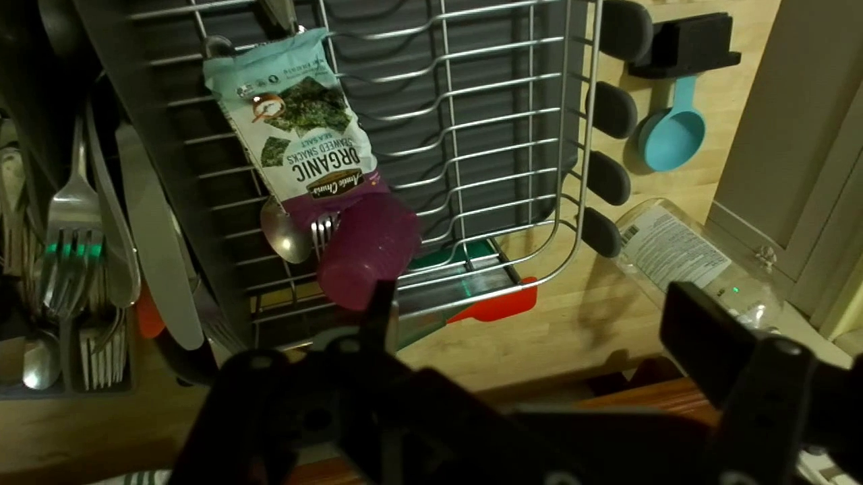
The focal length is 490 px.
| breadth of the purple cup (cm) | 6.3 |
| the purple cup vs the packet (larger) | packet |
| the packet distance to camera (cm) | 33.5 |
| the packet width across (cm) | 8.3 |
